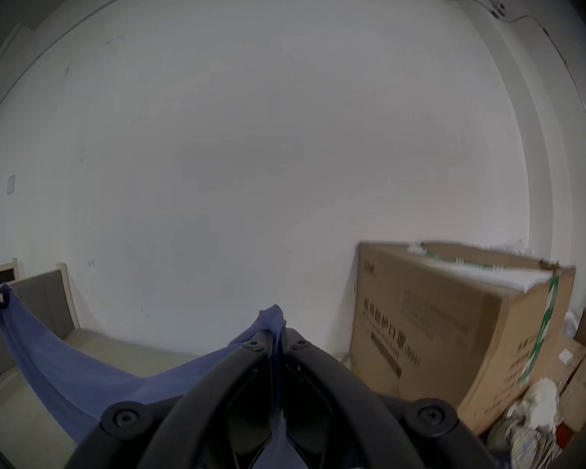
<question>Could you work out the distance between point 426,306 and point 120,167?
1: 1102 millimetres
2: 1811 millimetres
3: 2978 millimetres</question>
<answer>1</answer>
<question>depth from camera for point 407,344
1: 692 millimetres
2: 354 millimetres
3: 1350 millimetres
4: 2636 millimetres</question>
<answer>2</answer>
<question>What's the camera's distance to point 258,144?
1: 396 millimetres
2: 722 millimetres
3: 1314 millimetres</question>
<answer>2</answer>
